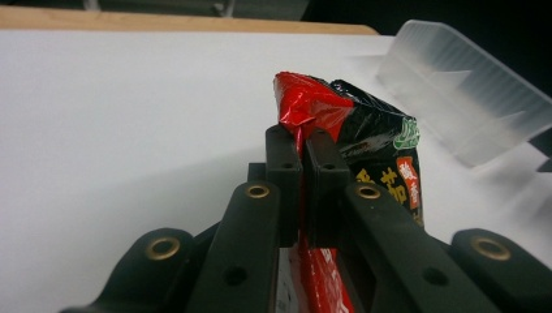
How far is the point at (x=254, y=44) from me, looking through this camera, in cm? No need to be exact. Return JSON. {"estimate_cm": 41}
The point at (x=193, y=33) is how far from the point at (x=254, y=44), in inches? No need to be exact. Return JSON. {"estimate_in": 3}
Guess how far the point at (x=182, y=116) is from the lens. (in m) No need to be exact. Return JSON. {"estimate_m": 0.27}
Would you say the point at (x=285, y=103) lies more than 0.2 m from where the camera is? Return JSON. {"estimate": false}
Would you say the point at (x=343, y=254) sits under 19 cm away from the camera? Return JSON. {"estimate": true}
